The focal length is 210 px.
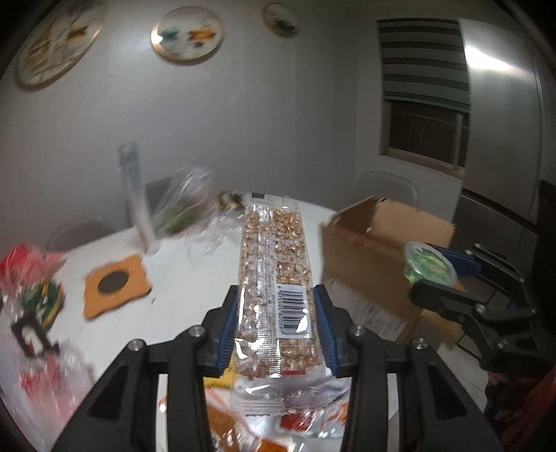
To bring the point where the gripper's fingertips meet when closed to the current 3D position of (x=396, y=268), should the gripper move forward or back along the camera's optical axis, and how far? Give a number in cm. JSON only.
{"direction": "forward", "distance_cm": 5.8}

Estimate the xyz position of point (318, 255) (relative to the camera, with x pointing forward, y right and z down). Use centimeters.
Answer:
(50.5, 9.9, 5.1)

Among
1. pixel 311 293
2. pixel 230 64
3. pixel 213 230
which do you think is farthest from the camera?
pixel 230 64

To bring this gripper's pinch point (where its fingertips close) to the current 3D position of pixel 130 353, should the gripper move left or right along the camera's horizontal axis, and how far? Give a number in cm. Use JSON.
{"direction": "left", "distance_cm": 5.5}

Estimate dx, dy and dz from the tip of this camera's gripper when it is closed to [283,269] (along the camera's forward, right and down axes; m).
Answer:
(-0.011, 0.004, -0.015)

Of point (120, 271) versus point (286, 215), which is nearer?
point (286, 215)

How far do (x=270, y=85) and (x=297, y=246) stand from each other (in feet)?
4.595

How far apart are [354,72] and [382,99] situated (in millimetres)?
371

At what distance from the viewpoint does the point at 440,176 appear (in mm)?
1338

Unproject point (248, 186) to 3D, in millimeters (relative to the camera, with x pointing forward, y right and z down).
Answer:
(1382, -189, -317)

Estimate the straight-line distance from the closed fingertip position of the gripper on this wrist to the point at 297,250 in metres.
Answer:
0.028

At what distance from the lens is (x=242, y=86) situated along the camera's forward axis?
104.3 centimetres

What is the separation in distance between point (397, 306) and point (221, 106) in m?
1.251

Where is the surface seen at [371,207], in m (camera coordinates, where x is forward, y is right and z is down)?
(0.330, 0.159, -0.046)

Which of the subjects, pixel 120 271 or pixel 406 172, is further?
pixel 406 172

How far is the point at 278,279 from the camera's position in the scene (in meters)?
0.115

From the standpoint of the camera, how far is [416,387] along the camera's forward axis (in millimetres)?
45

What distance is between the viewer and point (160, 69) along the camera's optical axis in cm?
72.2

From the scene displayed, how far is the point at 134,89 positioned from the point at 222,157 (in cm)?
67.4

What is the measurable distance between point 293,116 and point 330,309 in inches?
60.21

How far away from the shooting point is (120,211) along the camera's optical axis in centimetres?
91.6

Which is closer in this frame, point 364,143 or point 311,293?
point 311,293

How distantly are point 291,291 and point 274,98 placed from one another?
143.0cm

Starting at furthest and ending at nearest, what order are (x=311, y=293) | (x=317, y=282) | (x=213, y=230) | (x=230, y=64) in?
(x=230, y=64) > (x=213, y=230) > (x=317, y=282) > (x=311, y=293)

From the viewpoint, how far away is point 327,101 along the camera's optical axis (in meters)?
1.448

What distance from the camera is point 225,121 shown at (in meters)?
1.090

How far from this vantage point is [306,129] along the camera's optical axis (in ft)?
4.795
